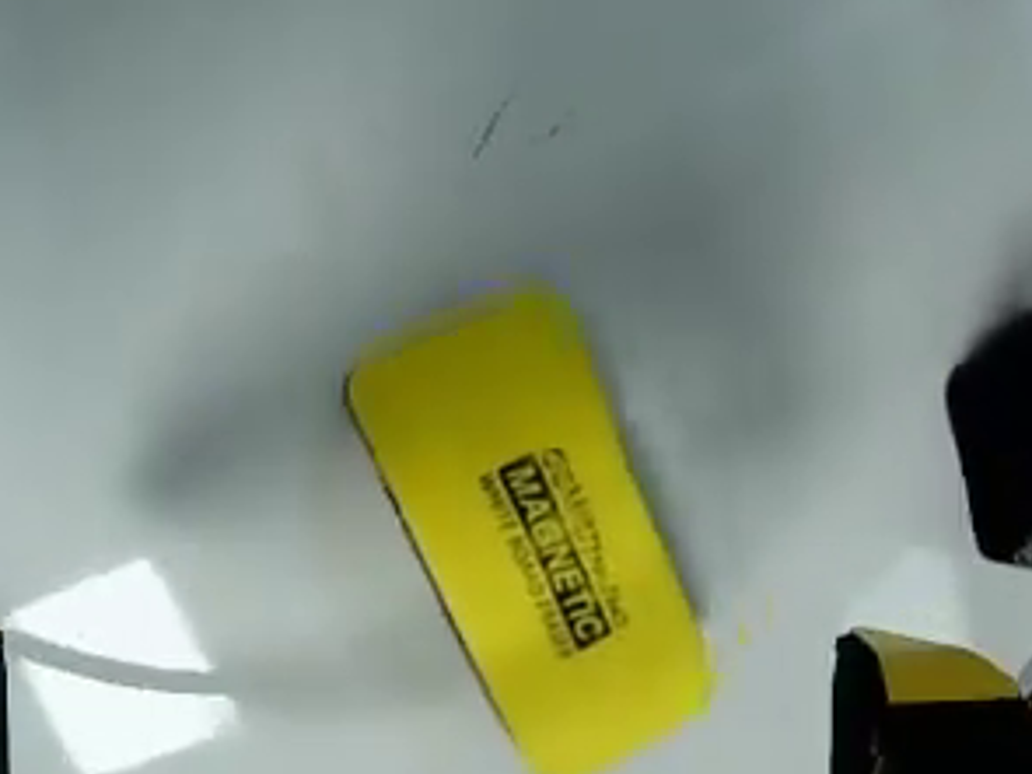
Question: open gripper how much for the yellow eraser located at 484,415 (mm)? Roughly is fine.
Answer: Approx. 47 millimetres

